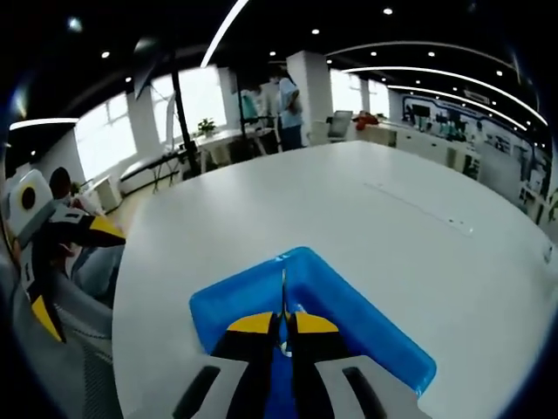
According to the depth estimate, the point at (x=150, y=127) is 2637 millimetres from the camera.
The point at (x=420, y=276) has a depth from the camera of 181 millimetres.
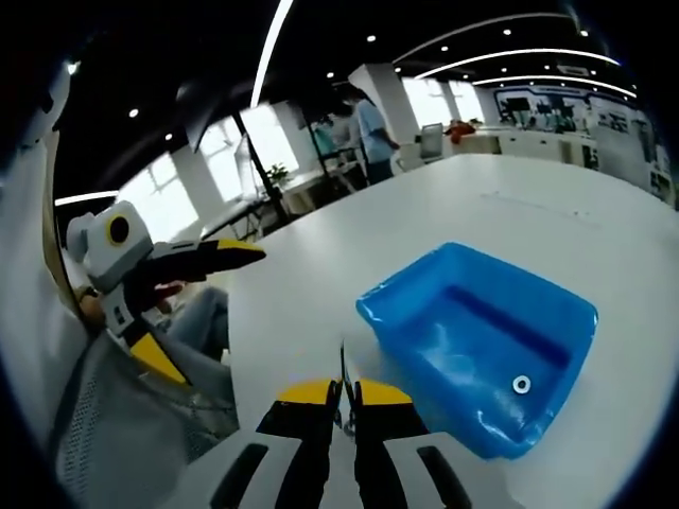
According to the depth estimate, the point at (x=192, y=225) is 3289 millimetres from the camera.
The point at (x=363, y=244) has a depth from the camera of 395 millimetres.
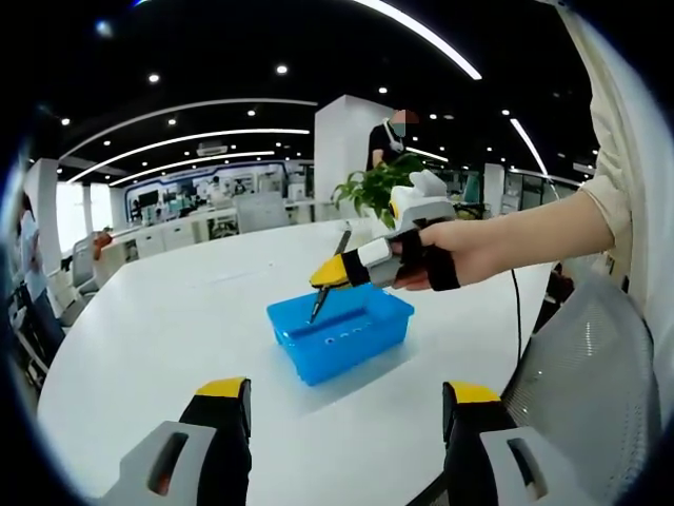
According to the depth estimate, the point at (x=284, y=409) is 194 millimetres from the camera.
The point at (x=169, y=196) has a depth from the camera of 3487 millimetres.
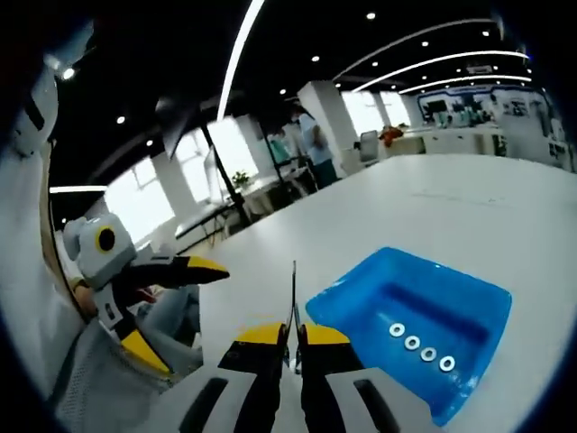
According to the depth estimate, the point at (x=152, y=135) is 2657 millimetres from the camera.
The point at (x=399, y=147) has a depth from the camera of 2292 millimetres.
